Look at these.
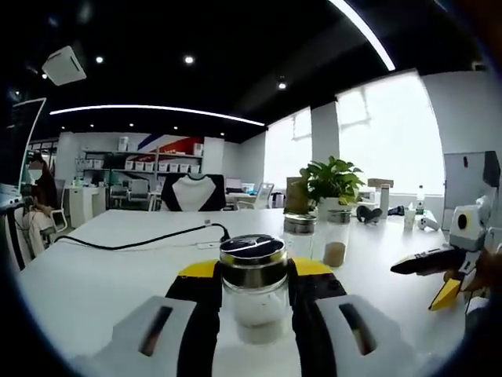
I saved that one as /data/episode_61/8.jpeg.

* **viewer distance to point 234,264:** 9.2cm
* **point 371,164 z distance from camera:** 200.0cm
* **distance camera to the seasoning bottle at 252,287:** 8.8cm
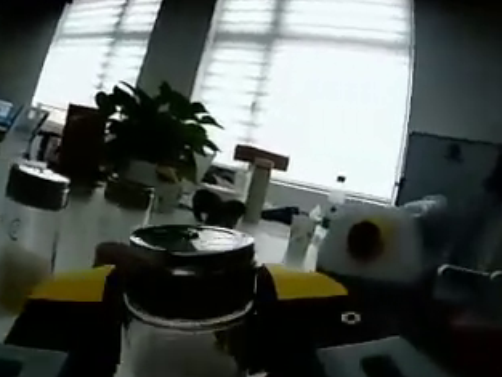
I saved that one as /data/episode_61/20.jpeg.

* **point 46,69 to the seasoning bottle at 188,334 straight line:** 448.2cm
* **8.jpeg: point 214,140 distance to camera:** 522.9cm
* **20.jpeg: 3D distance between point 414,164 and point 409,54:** 90.1cm
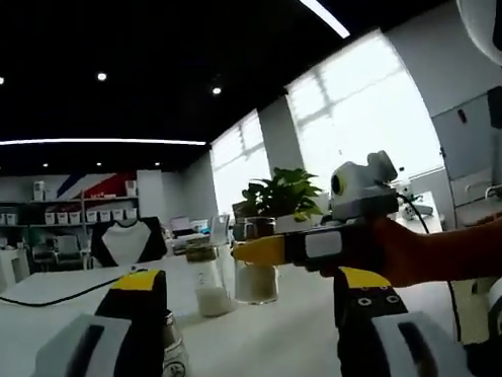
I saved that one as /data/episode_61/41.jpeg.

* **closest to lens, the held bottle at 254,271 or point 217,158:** the held bottle at 254,271
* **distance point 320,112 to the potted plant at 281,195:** 204.6cm
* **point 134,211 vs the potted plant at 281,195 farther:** point 134,211
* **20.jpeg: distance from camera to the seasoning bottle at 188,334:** 9.9cm
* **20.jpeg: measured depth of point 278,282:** 10.1cm
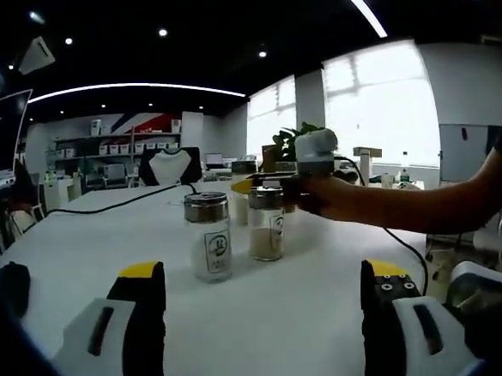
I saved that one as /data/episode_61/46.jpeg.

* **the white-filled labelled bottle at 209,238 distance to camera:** 16.1cm
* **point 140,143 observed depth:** 424.6cm
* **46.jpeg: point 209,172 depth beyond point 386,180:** 235.5cm
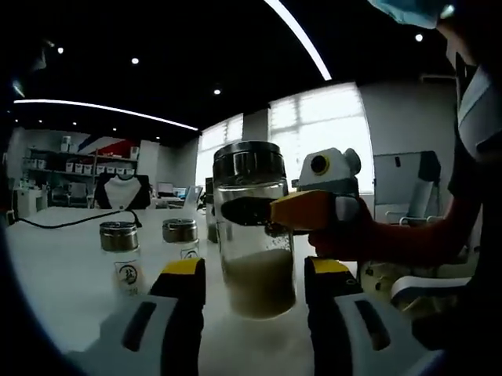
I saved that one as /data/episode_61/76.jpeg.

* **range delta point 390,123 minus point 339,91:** -53.2cm
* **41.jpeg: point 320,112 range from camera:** 258.9cm
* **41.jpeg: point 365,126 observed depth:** 212.7cm
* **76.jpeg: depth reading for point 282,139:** 278.2cm
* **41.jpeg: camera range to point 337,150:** 244.4cm
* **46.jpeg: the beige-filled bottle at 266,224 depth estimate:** 20.7cm
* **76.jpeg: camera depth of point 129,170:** 379.9cm
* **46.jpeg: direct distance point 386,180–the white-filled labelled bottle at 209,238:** 83.5cm
